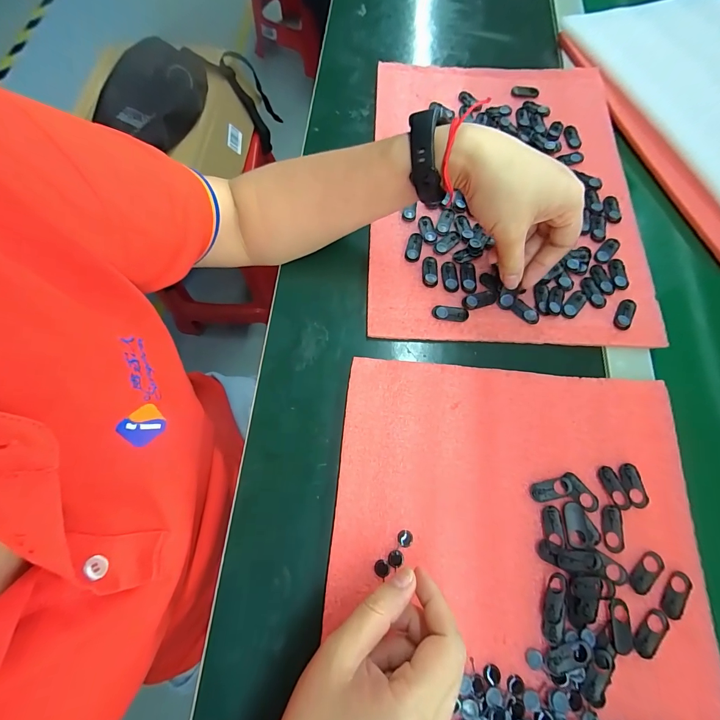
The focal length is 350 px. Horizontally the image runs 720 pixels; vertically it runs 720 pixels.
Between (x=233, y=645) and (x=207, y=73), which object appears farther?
(x=207, y=73)

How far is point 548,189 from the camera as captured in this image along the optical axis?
23.8 cm

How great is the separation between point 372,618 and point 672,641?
211 mm

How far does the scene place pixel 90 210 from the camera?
18.7cm

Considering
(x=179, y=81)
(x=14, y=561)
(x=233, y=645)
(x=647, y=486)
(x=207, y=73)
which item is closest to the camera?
(x=14, y=561)

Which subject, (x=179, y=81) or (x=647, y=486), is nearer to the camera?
(x=647, y=486)

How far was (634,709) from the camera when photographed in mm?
224

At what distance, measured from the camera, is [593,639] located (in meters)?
0.233

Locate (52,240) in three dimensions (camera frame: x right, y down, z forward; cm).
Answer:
(-14.9, -5.8, 16.9)

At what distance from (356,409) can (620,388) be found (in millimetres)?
223

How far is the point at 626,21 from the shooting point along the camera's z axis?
18.14 inches

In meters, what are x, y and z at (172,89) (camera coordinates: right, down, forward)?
(-0.326, -0.472, 0.609)

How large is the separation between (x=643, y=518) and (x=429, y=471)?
0.160 metres

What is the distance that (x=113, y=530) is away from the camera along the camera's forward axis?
0.195m

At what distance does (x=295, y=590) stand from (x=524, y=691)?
0.530 ft

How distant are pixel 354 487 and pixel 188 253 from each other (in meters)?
0.211

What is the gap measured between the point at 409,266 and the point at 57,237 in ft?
0.835

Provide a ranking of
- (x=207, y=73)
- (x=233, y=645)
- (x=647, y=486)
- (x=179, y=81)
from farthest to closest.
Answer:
(x=207, y=73)
(x=179, y=81)
(x=647, y=486)
(x=233, y=645)

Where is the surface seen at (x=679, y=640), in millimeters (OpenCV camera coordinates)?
(214, 188, 234)

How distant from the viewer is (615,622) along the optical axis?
0.238 meters

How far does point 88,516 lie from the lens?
0.185 m

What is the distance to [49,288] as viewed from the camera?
0.169 m

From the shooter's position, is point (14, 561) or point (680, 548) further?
point (680, 548)
